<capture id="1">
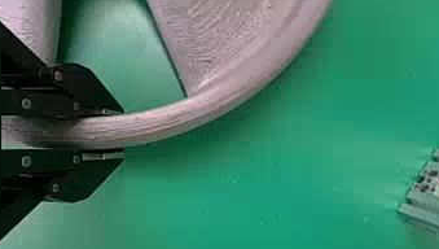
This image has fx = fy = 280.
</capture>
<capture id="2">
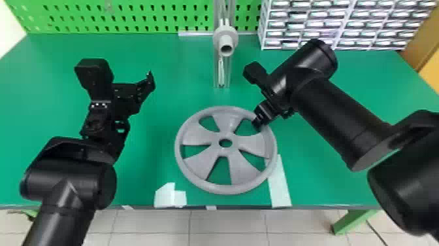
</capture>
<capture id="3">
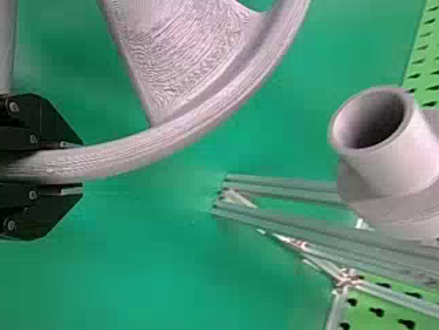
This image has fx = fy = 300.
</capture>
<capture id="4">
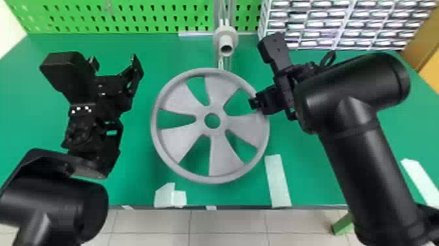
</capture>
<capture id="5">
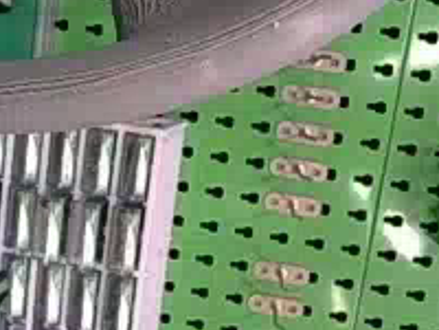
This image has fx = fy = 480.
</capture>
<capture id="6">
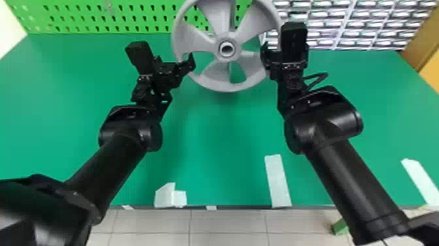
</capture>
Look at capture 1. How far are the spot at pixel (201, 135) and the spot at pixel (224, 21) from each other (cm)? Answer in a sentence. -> The spot at pixel (201, 135) and the spot at pixel (224, 21) are 7.1 centimetres apart.
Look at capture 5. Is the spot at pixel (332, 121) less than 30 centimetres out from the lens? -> no
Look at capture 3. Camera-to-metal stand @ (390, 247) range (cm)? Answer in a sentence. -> Along the camera's viewing axis, the metal stand @ (390, 247) is 23.8 centimetres out.
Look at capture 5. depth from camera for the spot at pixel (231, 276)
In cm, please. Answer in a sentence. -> Relative to the camera, the spot at pixel (231, 276) sits at a depth of 68.5 centimetres.
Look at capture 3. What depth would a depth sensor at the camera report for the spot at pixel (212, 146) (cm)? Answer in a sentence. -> The spot at pixel (212, 146) appears at a camera distance of 40.1 centimetres.
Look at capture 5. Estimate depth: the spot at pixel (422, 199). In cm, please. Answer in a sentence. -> The depth of the spot at pixel (422, 199) is 64.4 centimetres.
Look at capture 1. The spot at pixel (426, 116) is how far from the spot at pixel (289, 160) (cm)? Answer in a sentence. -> The real-world distance between the spot at pixel (289, 160) and the spot at pixel (426, 116) is approximately 12.2 centimetres.
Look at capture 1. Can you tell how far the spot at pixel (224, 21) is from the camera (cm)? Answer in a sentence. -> The photo places the spot at pixel (224, 21) at a depth of 16.5 centimetres.
